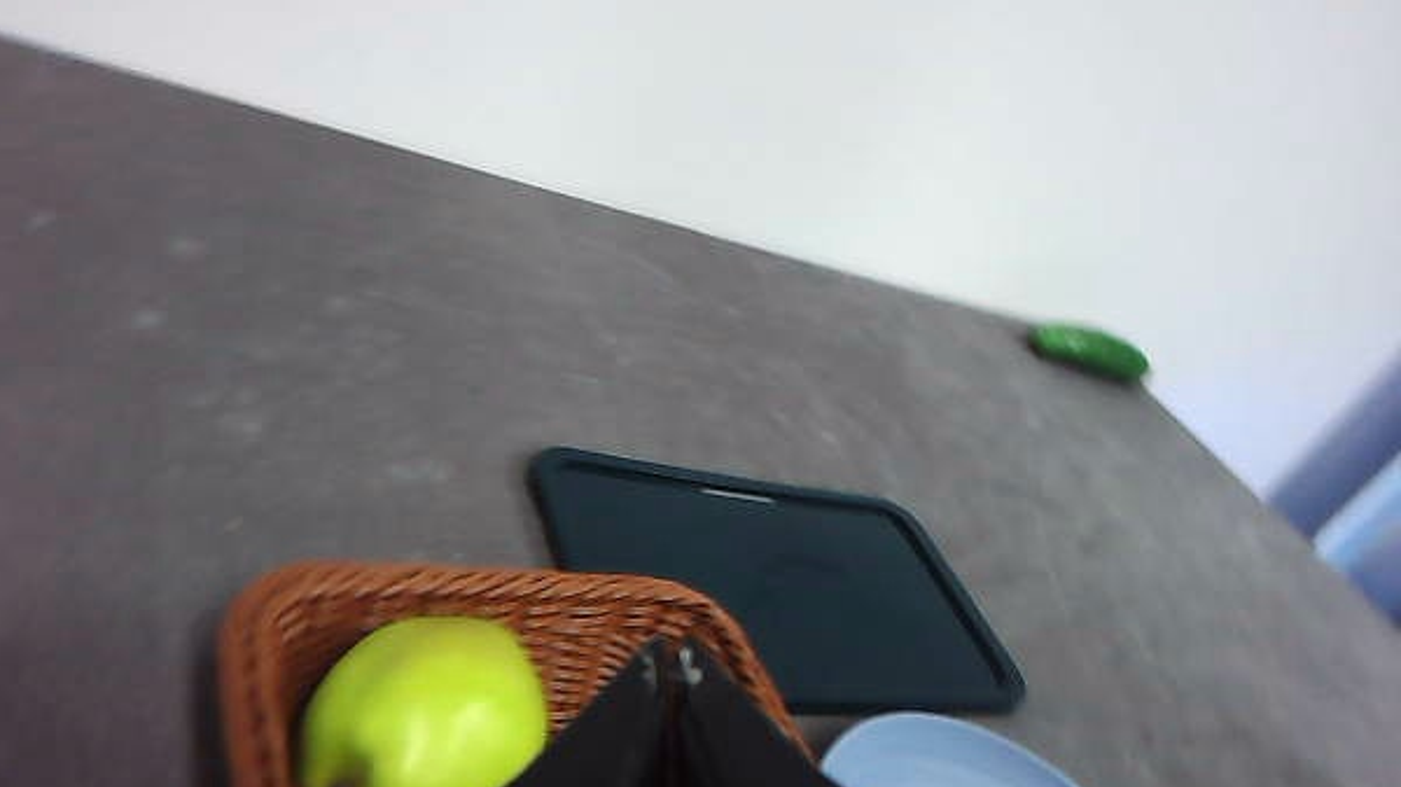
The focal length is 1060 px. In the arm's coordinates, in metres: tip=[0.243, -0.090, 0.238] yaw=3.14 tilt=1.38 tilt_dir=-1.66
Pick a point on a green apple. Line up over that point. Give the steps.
Green apple: at (428, 715)
Where the gripper would land: below the image
Error right in the image ≈ -0.008 m
Error up in the image ≈ 0.117 m
Image right, in the arm's axes = (cos(yaw), sin(yaw)) = (cos(3.14), sin(3.14)) = (-1.000, 0.002)
Image up, in the arm's axes = (-sin(yaw), cos(yaw)) = (-0.002, -1.000)
Move = error right * image right + error up * image up = -0.008 * (-1.000, 0.002) + 0.117 * (-0.002, -1.000) = (0.008, -0.117) m
New position = tip + move = (0.243, -0.090) + (0.008, -0.117) = (0.251, -0.207) m
Distance to move = sqrt(0.008^2 + (-0.117)^2) = 0.117 m
Lined up to begin with (within 0.02 m)? 0.117 >= 0.02, so no
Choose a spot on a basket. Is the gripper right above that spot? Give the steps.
Basket: at (577, 622)
Where the gripper would land: below the image
Error right in the image ≈ 0.042 m
Error up in the image ≈ 0.210 m
Image right, in the arm's axes = (cos(yaw), sin(yaw)) = (cos(3.14), sin(3.14)) = (-1.000, 0.002)
Image up, in the arm's axes = (-sin(yaw), cos(yaw)) = (-0.002, -1.000)
Move = error right * image right + error up * image up = 0.042 * (-1.000, 0.002) + 0.210 * (-0.002, -1.000) = (-0.042, -0.210) m
New position = tip + move = (0.243, -0.090) + (-0.042, -0.210) = (0.201, -0.300) m
Distance to move = sqrt((-0.042)^2 + (-0.210)^2) = 0.214 m
Lined up (within 0.02 m)? 0.214 >= 0.02, so no
